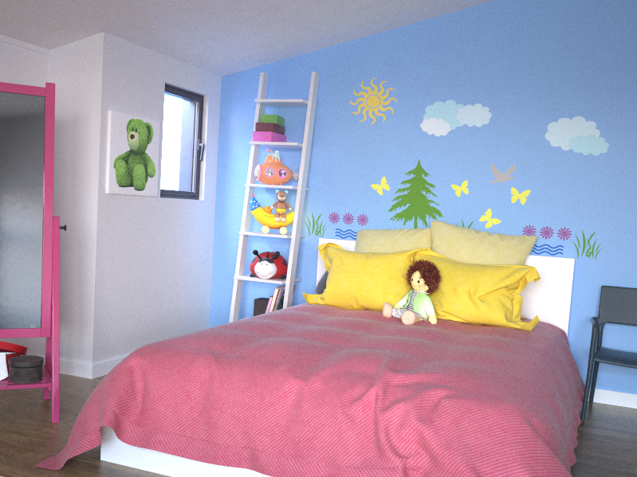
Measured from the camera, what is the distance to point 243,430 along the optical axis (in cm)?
235

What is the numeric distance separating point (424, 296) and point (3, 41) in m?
2.46

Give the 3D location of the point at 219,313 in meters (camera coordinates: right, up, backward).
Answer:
(-0.69, -0.52, -4.90)

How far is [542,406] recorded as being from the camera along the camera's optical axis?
240 cm

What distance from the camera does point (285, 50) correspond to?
14.7 feet

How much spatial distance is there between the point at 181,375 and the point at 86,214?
1.61 meters

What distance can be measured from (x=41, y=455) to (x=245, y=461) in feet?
2.87

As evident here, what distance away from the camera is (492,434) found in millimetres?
2088

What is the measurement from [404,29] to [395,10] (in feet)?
0.97

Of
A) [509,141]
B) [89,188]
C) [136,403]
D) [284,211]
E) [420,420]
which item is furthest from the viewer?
[284,211]

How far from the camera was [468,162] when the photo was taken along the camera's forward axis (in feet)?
13.9

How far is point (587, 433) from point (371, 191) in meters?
1.91

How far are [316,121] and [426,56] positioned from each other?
2.64 ft

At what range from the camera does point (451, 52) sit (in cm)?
426

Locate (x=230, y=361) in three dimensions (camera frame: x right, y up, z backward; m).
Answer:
(-0.32, -0.45, -2.56)

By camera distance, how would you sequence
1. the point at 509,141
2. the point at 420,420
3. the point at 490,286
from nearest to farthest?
1. the point at 420,420
2. the point at 490,286
3. the point at 509,141

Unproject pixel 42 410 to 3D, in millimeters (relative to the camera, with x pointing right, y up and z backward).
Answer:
(-1262, -788, -3206)

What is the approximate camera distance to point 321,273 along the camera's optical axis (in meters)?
4.51

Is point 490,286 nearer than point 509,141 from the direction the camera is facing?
Yes

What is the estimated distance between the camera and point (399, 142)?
4386mm

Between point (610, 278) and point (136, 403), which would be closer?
point (136, 403)

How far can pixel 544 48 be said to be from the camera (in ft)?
13.3

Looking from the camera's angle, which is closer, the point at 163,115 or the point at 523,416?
the point at 523,416
